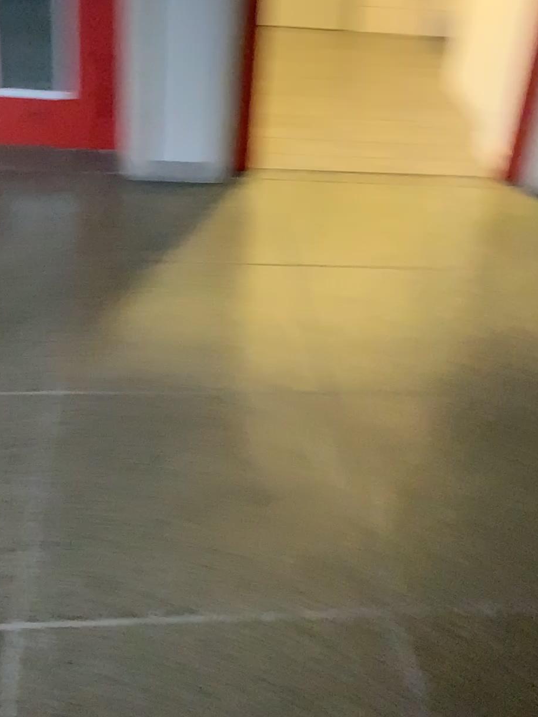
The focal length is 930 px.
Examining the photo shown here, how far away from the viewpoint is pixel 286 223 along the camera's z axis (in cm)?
314

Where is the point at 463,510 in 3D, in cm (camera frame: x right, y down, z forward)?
(41, 32, 200)

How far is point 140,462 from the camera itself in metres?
2.04

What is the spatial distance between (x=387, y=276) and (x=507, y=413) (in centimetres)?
72

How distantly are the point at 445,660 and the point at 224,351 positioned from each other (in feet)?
3.39

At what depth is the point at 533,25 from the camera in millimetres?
3497

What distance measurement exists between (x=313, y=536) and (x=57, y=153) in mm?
2135

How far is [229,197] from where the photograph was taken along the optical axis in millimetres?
3297

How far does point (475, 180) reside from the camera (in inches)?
143

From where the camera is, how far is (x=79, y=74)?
11.1 ft

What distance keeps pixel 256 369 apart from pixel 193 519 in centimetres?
57

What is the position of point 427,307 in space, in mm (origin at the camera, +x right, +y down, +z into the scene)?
(467, -150, 2738)

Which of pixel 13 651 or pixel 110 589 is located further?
pixel 110 589

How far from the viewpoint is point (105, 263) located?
279 centimetres

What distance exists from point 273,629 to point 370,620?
180 mm

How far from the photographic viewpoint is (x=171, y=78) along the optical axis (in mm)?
3180

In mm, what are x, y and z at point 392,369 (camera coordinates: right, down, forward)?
(323, 28, 2442)

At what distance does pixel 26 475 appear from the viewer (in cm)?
197

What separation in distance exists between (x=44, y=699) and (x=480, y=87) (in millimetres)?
3488
